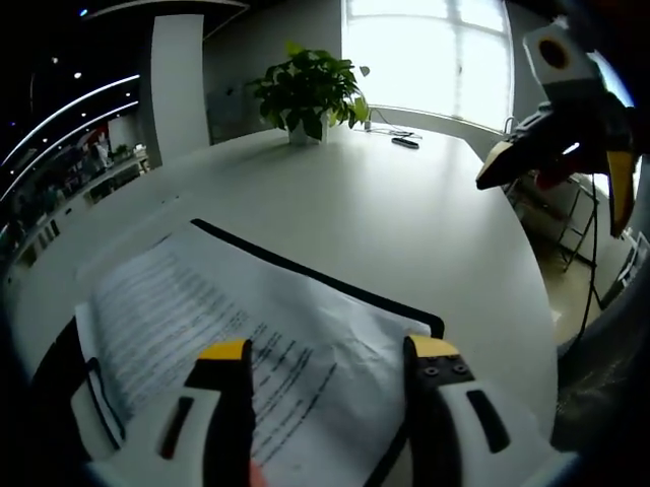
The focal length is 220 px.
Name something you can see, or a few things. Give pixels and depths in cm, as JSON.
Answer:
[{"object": "page", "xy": [204, 305], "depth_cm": 13.9}]

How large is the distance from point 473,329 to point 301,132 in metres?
0.649

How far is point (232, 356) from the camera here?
0.267 feet

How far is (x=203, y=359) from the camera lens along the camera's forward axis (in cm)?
7.6

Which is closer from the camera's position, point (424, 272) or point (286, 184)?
point (424, 272)

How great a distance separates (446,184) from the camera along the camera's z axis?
365 mm

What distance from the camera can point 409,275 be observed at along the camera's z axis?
17.7 centimetres

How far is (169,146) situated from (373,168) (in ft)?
8.599

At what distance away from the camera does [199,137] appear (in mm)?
2170

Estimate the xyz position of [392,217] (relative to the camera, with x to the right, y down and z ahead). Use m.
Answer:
(0.080, -0.032, 0.256)

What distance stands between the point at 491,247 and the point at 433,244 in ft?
0.280

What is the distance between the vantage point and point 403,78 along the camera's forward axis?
157.3 cm

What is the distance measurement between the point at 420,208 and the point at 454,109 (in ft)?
6.855

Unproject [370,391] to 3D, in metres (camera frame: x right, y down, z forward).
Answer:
(0.022, 0.077, 0.091)

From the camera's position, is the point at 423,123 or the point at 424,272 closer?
the point at 424,272

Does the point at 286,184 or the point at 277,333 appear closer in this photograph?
the point at 277,333

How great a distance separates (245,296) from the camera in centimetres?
14.9

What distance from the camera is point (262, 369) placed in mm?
103
